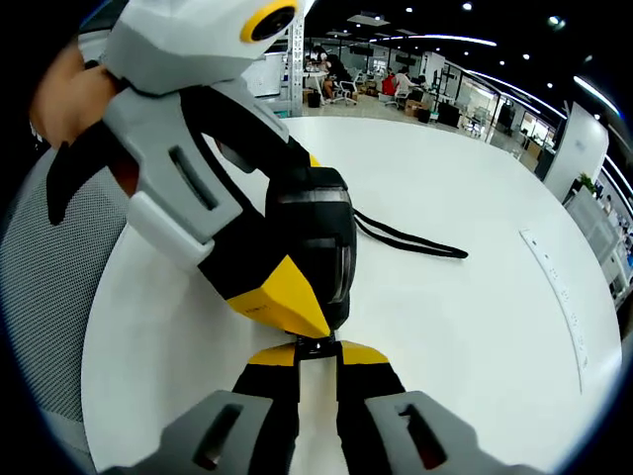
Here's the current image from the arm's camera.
At which pixel can you see a tape measure, and how far away, in millimeters?
=> (312,238), 87 millimeters
Where along the depth axis is the spot at (483,350), counting from the camera? A rough figure will do.
=> 114 millimeters.
